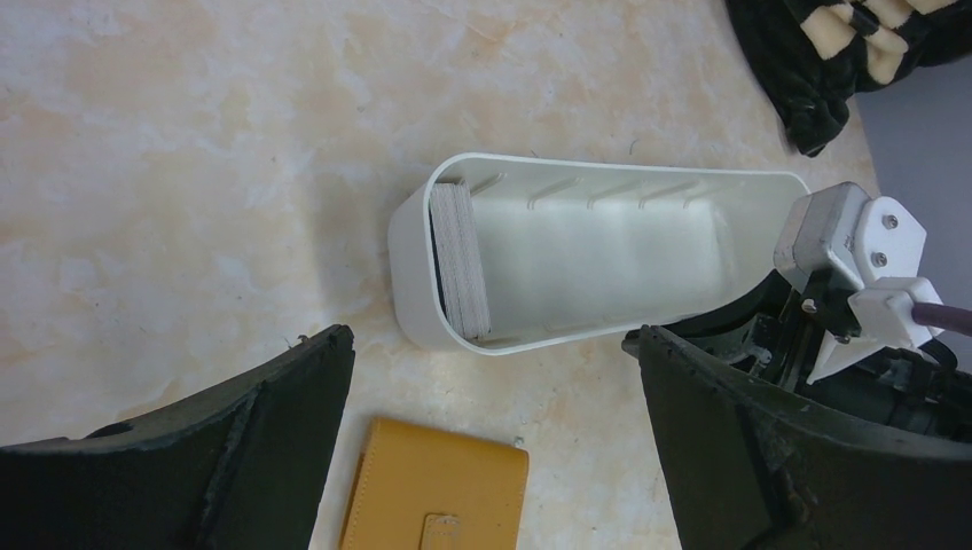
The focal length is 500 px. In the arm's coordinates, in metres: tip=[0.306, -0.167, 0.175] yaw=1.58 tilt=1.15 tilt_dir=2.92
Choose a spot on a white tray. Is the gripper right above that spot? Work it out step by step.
White tray: pixel (626, 246)
Going straight down, the gripper lands at: (371, 362)
Gap right in the image ≈ 0.201 m
Gap up in the image ≈ 0.097 m
Image right, in the arm's axes = (cos(yaw), sin(yaw)) = (cos(1.58), sin(1.58)) = (-0.009, 1.000)
Image up, in the arm's axes = (-sin(yaw), cos(yaw)) = (-1.000, -0.009)
Move = gap right · image right + gap up · image up = 0.201 · (-0.009, 1.000) + 0.097 · (-1.000, -0.009) = (-0.099, 0.200) m
Goal = tip + move = (0.306, -0.167) + (-0.099, 0.200) = (0.207, 0.033) m
Distance to move = √((-0.099)² + 0.200²) = 0.223 m
Lined up (within 0.02 m)? 0.223 ≥ 0.02, so no
